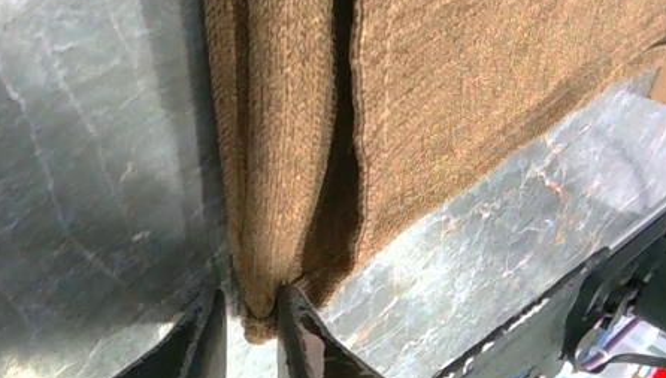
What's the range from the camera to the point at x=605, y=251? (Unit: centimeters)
about 42.1 centimeters
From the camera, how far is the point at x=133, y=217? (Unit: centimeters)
about 11.8 centimeters
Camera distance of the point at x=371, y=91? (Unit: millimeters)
about 143 millimeters
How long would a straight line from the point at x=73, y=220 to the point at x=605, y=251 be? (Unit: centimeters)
about 38.0 centimeters
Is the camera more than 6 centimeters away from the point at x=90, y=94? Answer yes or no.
yes
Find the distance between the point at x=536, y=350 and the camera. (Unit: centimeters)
about 40.8 centimeters
